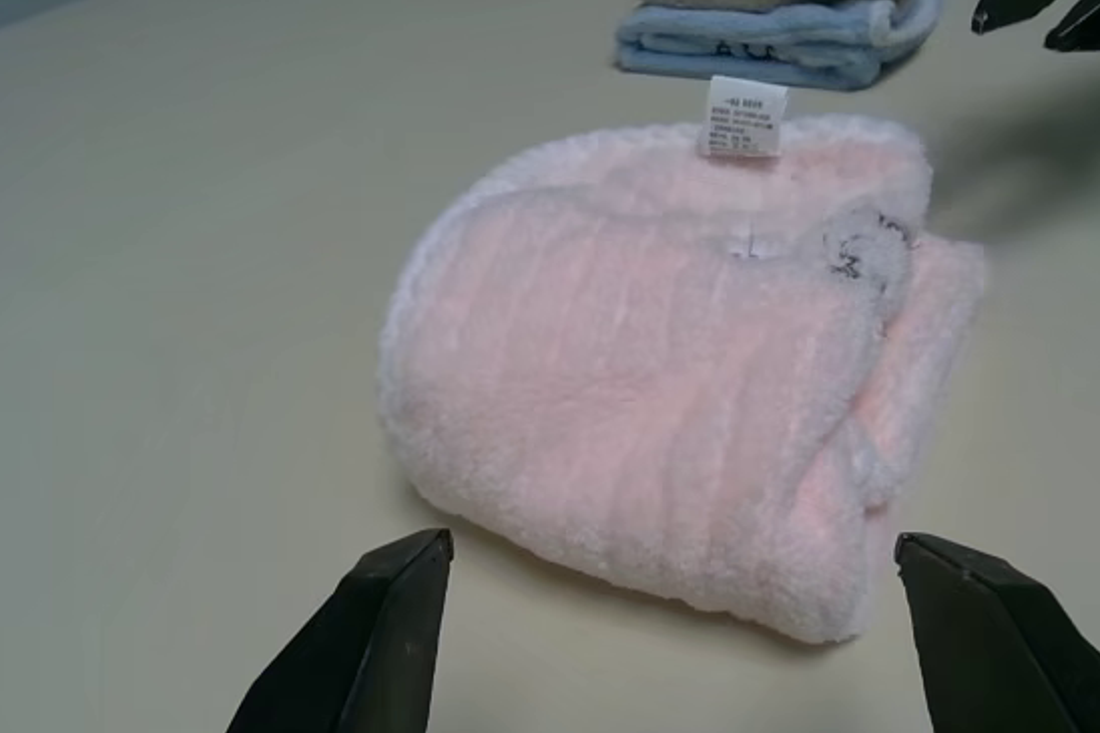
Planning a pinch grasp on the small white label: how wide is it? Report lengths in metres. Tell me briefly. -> Around 0.023 m across.
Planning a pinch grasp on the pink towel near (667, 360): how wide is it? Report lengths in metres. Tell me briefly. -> Around 0.150 m across.
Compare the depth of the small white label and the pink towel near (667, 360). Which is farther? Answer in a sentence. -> The small white label, it's more distant.
